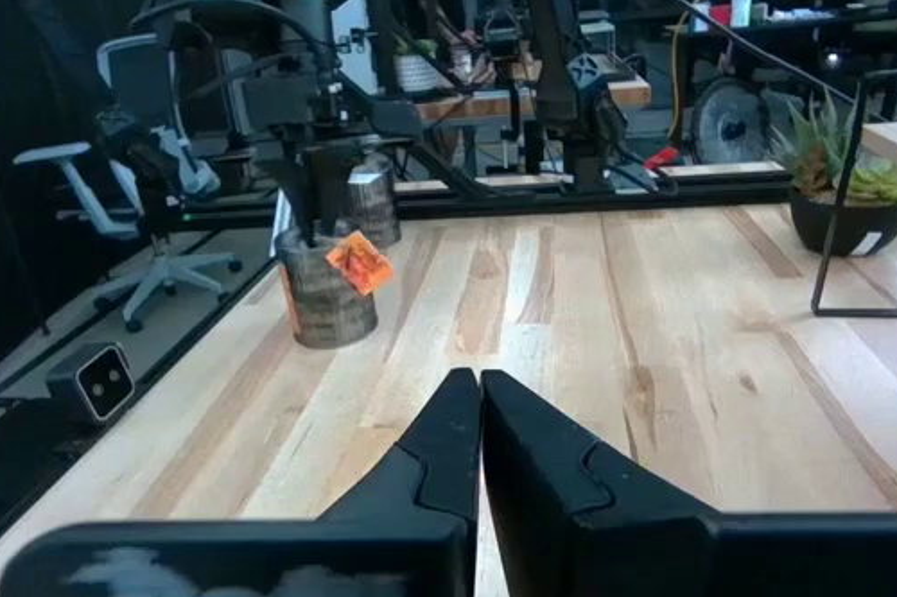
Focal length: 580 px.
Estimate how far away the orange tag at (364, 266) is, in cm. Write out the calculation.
Physical size: about 5.1 cm
Edge pixels: (340, 241), (381, 284)
Size in pixels = sqrt((381 - 340)^2 + (284 - 241)^2) = 59 px
Distance from the camera = focal length * physical size / size in pixels = 580 * 5.1 / 59 = 50.1 cm
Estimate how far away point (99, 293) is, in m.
2.88
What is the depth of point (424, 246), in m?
0.68
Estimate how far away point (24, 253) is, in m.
2.56
